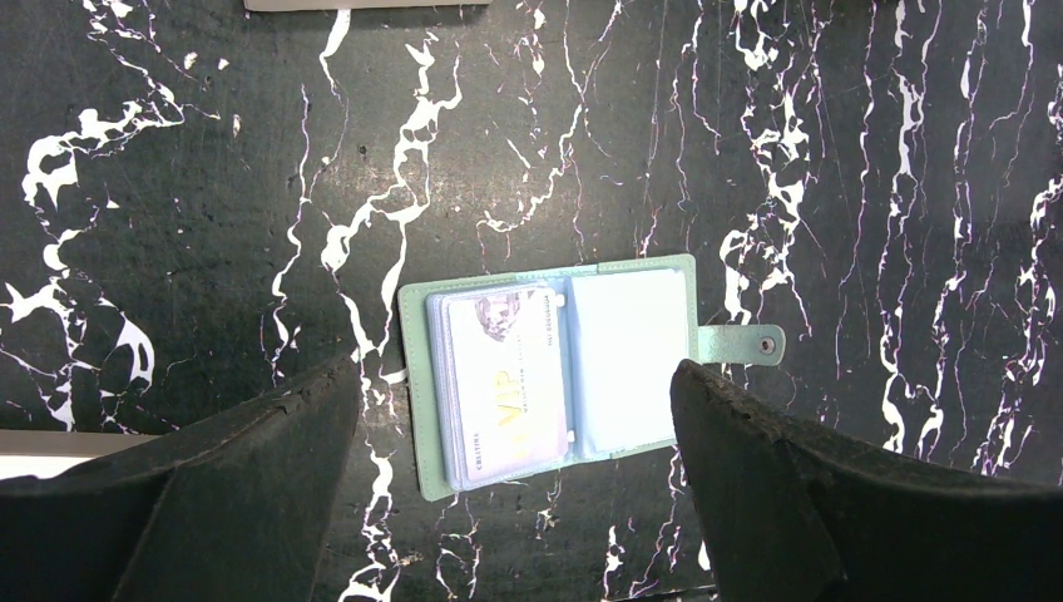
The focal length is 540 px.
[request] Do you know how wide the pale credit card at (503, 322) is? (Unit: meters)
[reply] 0.053 m
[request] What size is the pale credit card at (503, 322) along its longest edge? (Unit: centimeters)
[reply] 8.8 cm
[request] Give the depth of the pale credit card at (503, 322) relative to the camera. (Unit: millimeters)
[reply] 254 mm
